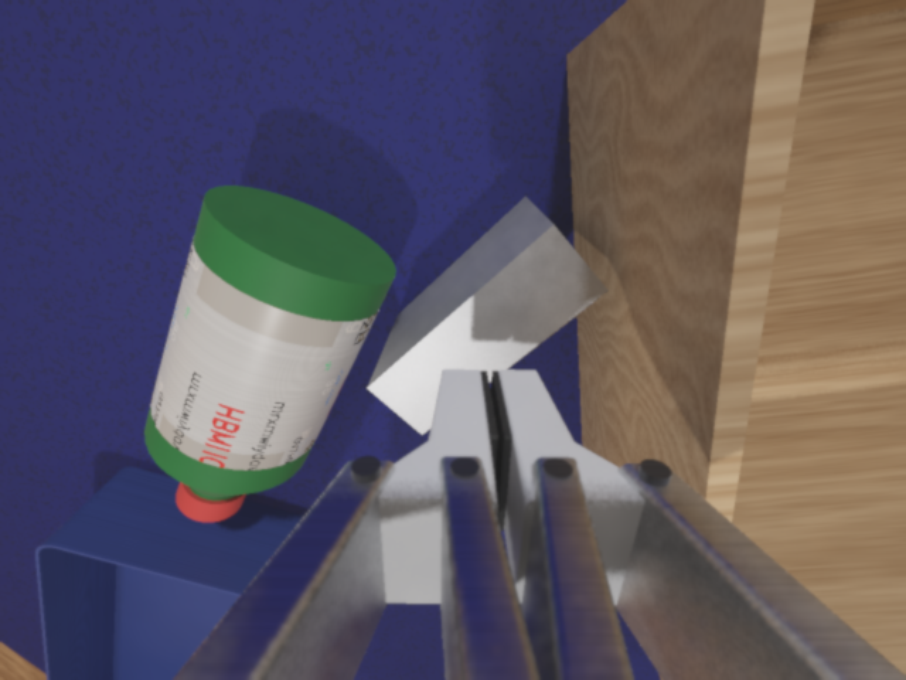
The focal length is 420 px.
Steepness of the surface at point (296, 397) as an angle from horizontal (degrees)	40
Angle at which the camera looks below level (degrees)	65
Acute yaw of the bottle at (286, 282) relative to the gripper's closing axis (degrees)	63
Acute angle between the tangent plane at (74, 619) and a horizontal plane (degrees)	90
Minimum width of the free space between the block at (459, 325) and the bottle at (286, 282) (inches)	0.3
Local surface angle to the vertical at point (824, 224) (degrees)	90
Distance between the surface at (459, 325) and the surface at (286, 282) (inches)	2.1
